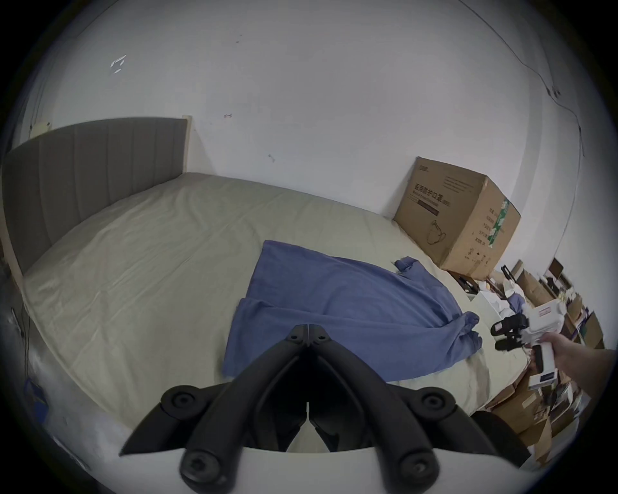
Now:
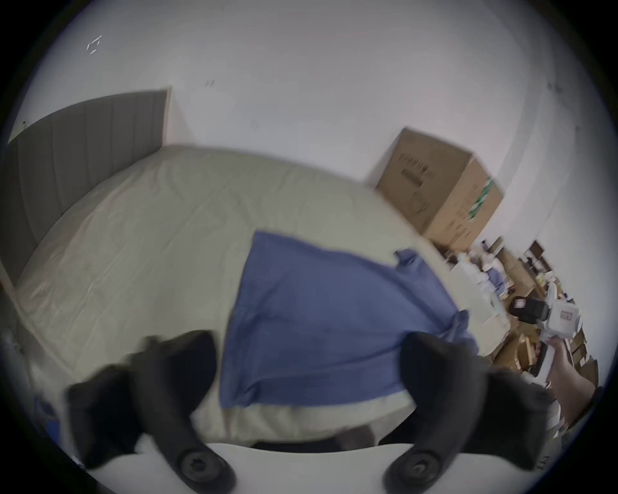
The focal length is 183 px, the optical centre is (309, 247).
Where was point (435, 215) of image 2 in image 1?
[453, 245]
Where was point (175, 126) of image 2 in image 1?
[196, 154]
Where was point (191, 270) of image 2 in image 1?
[199, 296]
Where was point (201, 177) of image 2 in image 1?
[218, 205]
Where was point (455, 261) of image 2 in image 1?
[475, 291]
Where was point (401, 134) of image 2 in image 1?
[415, 164]
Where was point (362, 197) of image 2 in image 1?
[379, 230]
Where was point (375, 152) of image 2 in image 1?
[390, 184]
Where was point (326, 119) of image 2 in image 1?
[341, 152]
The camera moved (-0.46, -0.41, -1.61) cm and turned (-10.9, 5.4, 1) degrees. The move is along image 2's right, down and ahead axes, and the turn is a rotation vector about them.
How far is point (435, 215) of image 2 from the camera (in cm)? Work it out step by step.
Same point in image 1: (453, 245)
Lens distortion: too large to triangulate
Depth by eye ≈ 73.0 cm
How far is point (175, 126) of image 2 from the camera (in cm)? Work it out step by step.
Same point in image 1: (196, 154)
Lens distortion: too large to triangulate
Depth by eye ≈ 76.3 cm
